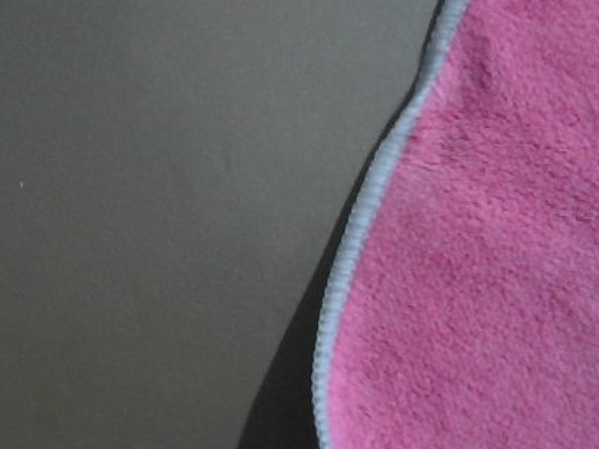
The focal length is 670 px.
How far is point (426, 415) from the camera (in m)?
0.183

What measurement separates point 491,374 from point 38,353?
120mm

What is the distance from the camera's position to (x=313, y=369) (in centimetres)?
17.7

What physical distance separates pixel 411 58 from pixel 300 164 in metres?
0.044

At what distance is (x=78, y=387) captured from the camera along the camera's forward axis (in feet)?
0.568

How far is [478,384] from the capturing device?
0.185 meters

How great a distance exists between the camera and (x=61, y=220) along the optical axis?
0.172 meters

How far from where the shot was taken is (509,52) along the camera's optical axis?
188 millimetres

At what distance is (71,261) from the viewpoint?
0.173m

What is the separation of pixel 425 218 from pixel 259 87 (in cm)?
5.8

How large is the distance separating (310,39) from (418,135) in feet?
0.131

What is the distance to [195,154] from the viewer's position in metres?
0.178

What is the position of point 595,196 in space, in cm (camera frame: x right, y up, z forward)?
(8.4, 0.8, 19.1)

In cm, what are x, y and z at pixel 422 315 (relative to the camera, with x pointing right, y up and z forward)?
(3.3, -2.5, 18.3)

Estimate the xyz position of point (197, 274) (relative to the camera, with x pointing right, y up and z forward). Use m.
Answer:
(-0.027, -0.013, 0.177)

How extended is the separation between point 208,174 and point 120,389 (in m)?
0.060

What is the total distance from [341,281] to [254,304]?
24 mm

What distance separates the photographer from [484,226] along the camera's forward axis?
7.32 inches
